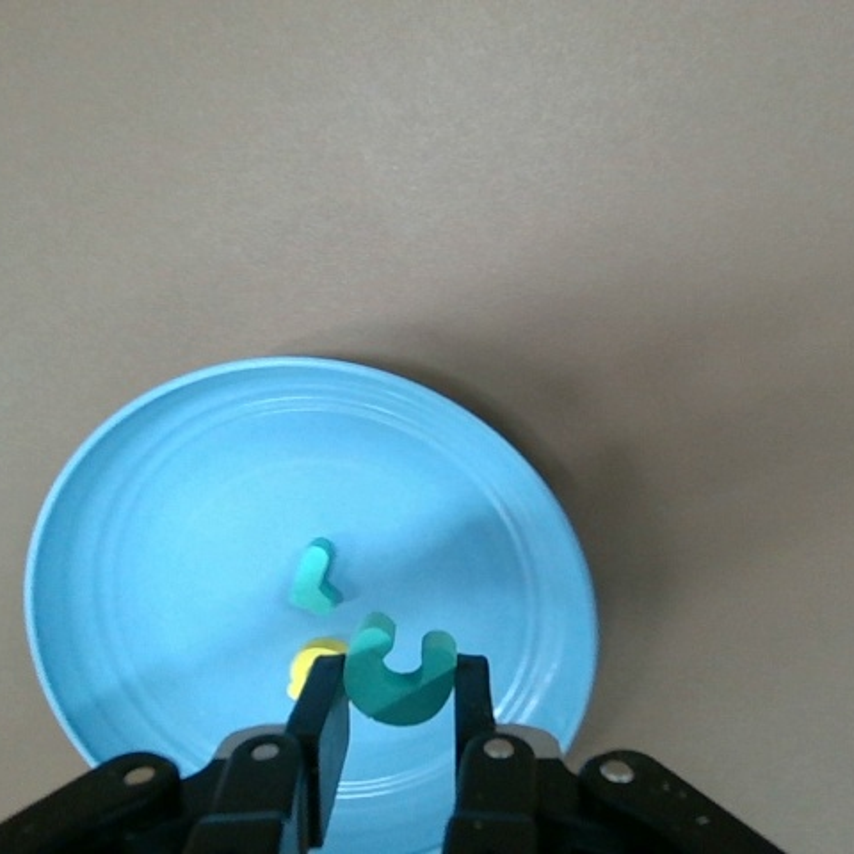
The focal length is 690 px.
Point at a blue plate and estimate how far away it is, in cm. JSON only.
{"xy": [177, 523], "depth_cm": 24.8}
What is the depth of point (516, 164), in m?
0.220
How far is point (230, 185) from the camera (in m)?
0.226
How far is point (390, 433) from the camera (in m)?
0.234
